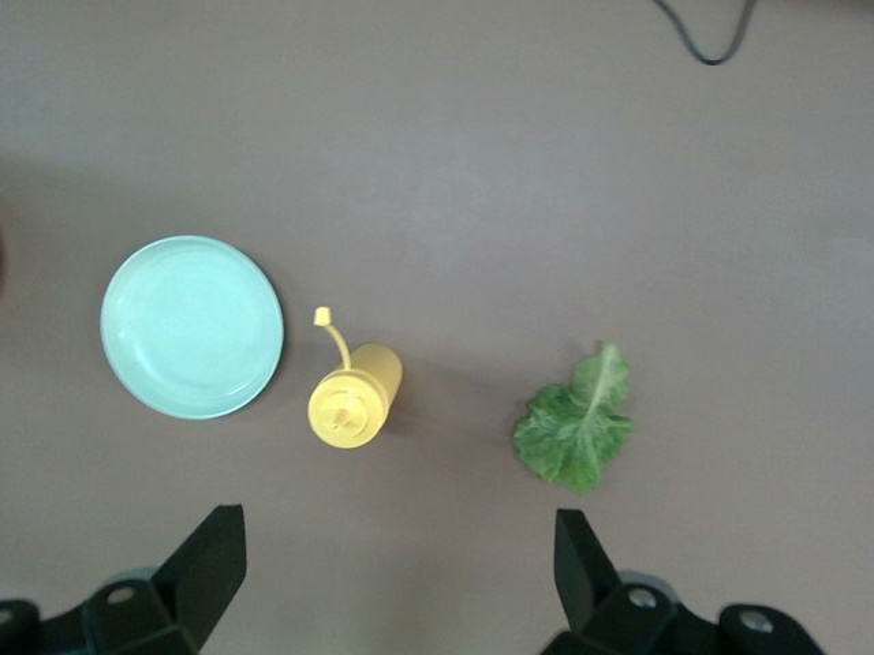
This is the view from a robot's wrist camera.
If you subtract the horizontal image position of the yellow squeeze bottle at (350, 403) from that of the leaf at (571, 433), measured from the left edge, is the result positive?
Yes.
If the wrist camera were aimed at the leaf at (571, 433), which way should it pan to aim at the yellow squeeze bottle at (350, 403), right or left?
Left.
